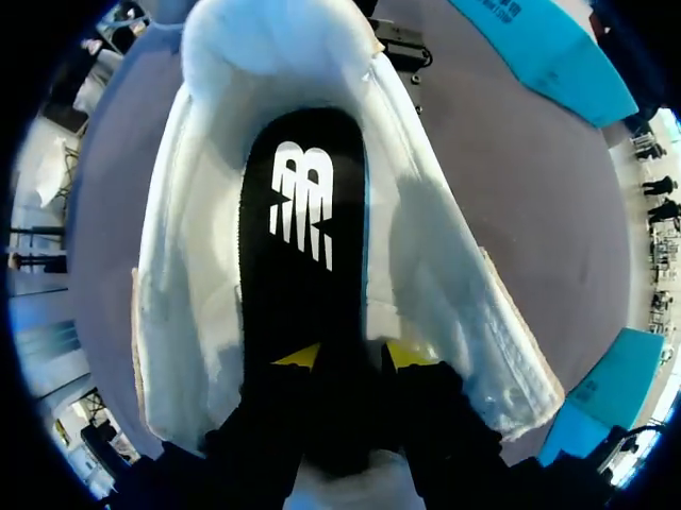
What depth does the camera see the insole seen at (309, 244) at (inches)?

3.7 inches.

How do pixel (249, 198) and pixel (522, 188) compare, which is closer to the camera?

Pixel (249, 198).

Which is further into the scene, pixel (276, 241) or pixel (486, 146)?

Pixel (486, 146).

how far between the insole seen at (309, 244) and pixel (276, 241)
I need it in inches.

0.6 inches.

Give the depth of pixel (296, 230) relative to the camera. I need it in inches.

3.6 inches.

